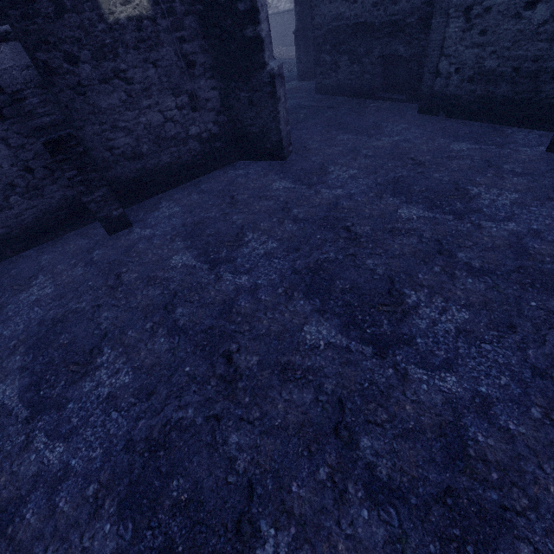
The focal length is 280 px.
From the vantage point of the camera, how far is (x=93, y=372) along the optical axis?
407cm

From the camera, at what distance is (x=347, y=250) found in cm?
502

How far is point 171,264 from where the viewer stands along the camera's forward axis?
562 cm

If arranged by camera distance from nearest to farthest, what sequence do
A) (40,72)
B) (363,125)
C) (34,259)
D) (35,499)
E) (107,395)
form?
1. (35,499)
2. (107,395)
3. (40,72)
4. (34,259)
5. (363,125)

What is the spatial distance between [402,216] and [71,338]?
6.36 m

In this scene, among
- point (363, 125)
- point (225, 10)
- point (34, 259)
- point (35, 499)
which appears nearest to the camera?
point (35, 499)

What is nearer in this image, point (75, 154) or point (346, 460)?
point (346, 460)

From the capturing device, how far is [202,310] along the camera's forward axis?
4578mm

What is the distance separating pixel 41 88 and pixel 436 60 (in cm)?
985

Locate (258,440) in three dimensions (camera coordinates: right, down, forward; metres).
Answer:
(-0.21, 1.80, 3.05)

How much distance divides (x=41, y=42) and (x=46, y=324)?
5.51 m

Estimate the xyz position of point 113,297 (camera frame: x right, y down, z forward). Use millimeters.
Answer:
(-3060, 382, 5195)

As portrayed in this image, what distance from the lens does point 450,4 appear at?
23.6ft

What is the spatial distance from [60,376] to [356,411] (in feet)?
13.9

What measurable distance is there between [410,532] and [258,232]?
16.3 ft

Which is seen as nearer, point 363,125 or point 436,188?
point 436,188

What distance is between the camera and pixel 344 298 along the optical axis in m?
4.25

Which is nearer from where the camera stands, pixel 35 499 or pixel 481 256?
pixel 35 499

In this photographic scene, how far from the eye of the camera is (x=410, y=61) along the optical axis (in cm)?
935

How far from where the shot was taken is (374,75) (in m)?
10.6

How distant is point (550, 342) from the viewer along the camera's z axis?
326cm

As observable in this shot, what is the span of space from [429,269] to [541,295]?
136 centimetres

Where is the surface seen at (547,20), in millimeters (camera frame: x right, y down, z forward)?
(5859, -5559, 6000)
